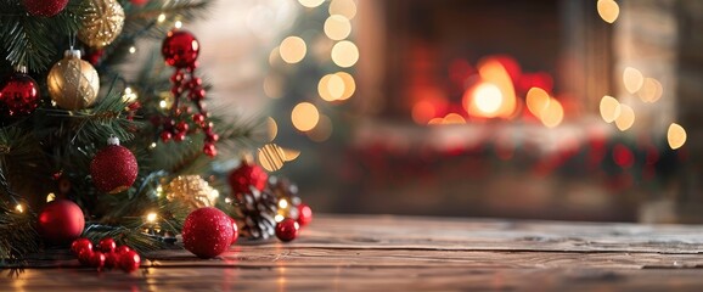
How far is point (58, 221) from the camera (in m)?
1.07
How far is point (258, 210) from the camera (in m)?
1.32
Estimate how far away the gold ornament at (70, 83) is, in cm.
106.1
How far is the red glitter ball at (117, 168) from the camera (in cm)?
105.9
